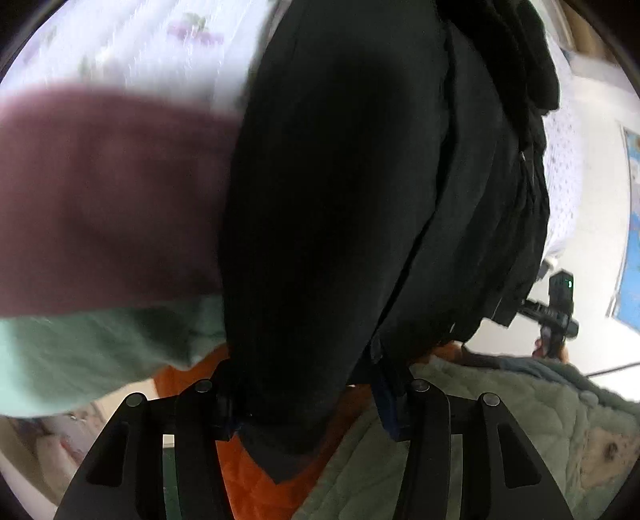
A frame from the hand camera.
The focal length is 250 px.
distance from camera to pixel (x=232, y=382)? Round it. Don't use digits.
eight centimetres

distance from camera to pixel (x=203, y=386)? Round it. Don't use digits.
seven centimetres

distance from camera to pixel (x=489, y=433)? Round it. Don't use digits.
five centimetres

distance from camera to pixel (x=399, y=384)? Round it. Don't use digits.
eight centimetres

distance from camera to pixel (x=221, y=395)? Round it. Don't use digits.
seven centimetres

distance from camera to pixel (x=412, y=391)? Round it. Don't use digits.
seven centimetres

